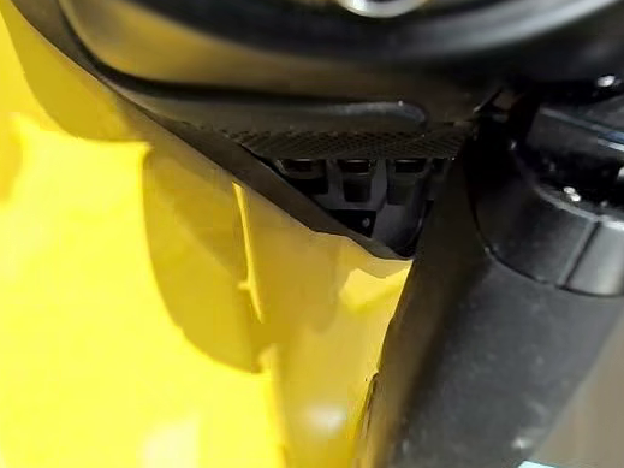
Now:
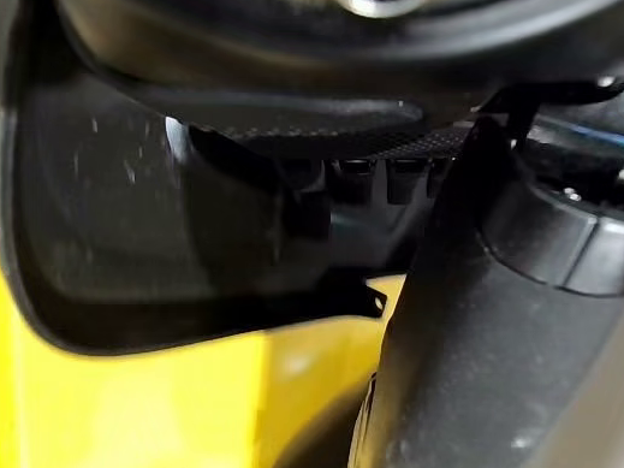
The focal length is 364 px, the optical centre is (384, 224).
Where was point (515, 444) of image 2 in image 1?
on the gripper
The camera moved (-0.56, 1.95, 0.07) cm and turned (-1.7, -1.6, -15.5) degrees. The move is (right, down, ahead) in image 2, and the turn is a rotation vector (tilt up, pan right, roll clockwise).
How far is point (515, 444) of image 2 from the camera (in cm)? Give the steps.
In image 1: it moves with the camera, so can't triangulate
Estimated depth ≈ 6.9 cm
